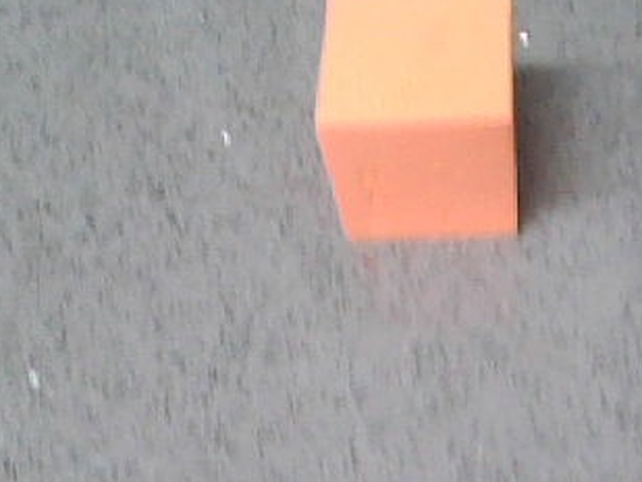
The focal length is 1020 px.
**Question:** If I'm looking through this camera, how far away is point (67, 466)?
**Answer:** 13.1 inches.

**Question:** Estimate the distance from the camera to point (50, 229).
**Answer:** 15.2 inches.

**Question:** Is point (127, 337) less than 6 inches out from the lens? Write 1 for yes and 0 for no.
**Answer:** 0

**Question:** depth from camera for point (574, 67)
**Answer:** 15.1 inches.

